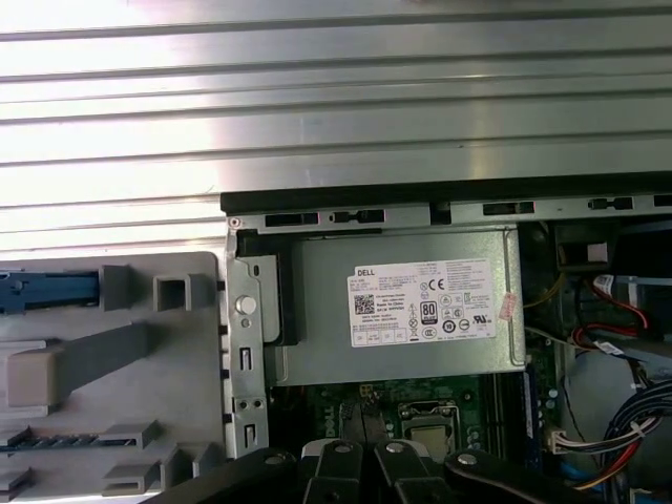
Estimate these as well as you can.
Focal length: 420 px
- Depth reading at point 495,279 in m? No need to be exact.
= 0.22
- What distance separates point 425,81 from the camera in m? No need to be exact.
= 0.38
- In this image, is point 185,76 over 0.2 meters away from the camera? Yes or no?
= Yes.
- If you stretched a string from point 36,378 straight to point 185,76, how long would it be in m? No need to be exact.
= 0.28
